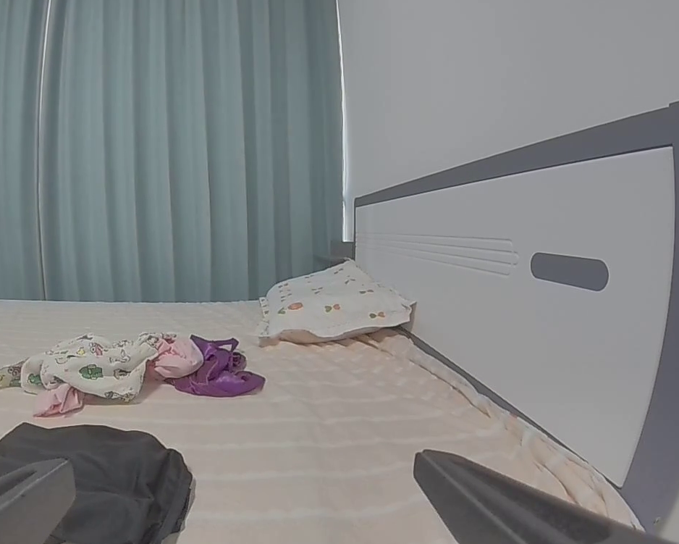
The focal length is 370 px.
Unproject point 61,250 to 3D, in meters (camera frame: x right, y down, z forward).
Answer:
(-1.514, -0.128, 1.692)

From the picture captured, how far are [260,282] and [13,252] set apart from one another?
4.848 ft

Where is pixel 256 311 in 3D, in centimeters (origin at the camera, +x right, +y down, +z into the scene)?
(-31.9, 15.4, 143.7)

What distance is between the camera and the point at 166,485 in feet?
1.26

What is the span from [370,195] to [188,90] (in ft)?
3.77

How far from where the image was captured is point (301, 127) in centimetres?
194.6

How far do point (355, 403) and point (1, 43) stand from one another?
105.50 inches

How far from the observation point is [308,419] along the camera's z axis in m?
0.62

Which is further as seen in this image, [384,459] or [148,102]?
[148,102]

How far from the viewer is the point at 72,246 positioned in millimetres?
1706

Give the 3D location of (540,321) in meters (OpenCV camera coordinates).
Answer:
(0.315, 0.075, 0.574)

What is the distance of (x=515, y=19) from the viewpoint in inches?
23.39

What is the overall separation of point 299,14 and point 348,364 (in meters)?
1.92

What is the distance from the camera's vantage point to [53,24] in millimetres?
1503

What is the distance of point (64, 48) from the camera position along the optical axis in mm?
1546

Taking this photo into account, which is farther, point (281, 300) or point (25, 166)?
point (25, 166)

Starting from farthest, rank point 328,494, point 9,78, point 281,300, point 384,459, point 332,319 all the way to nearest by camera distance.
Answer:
point 9,78, point 281,300, point 332,319, point 384,459, point 328,494

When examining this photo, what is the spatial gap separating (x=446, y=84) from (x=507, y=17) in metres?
0.27

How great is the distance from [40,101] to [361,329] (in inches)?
82.33

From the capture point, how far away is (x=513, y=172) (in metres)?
0.65

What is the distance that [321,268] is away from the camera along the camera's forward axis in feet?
6.65

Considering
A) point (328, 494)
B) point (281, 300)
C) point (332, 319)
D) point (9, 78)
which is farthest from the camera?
point (9, 78)
